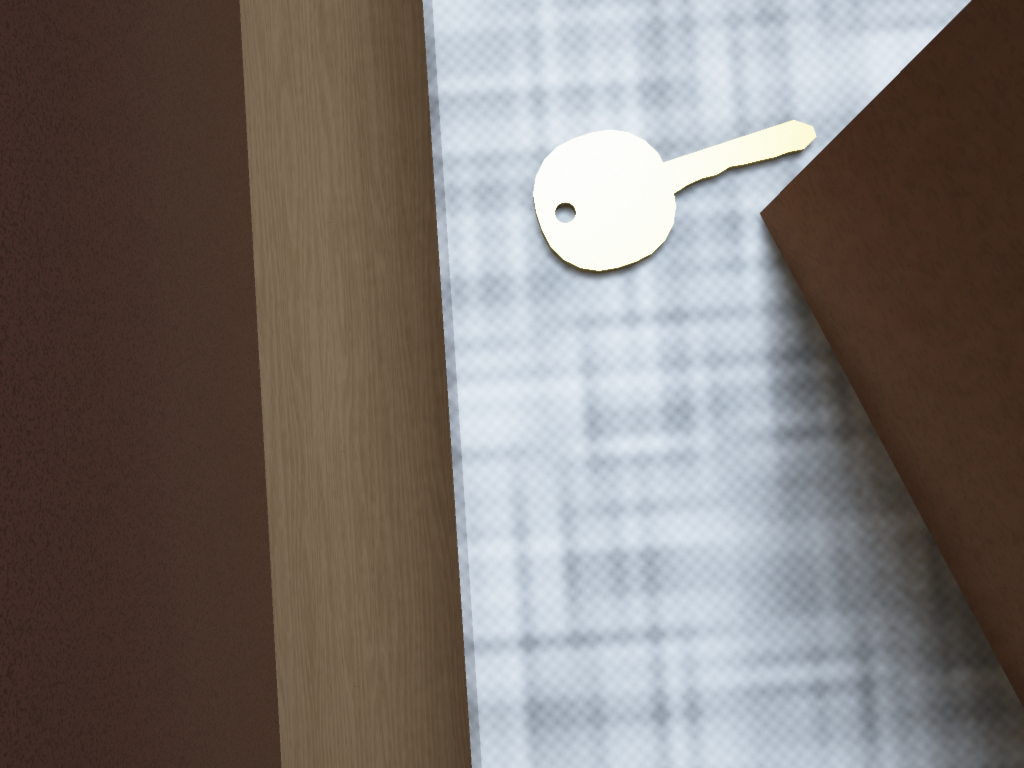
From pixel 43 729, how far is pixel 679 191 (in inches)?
15.85

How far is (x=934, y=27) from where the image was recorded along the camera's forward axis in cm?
22.6

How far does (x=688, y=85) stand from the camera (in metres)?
0.226

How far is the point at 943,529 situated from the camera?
8.33 inches

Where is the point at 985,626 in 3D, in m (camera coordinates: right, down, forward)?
(0.087, 0.045, 0.216)

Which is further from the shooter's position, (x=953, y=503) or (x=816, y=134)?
(x=816, y=134)

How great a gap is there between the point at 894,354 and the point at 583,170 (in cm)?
6.7

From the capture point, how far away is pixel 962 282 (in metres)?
0.153

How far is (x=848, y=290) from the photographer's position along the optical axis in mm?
197

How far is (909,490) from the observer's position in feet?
0.720

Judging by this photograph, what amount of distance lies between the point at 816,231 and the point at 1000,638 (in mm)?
81

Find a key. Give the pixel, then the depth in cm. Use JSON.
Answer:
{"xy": [634, 190], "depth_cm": 22.1}

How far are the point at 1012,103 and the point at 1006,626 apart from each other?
115 mm

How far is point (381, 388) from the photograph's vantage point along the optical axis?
0.964 metres

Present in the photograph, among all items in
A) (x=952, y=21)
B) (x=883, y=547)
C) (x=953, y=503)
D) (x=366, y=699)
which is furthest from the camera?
(x=366, y=699)

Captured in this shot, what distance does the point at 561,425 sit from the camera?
22.2 centimetres

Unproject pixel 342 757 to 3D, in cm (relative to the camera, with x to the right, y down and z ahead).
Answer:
(-13.7, 30.2, 94.7)

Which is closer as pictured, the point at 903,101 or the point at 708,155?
the point at 903,101
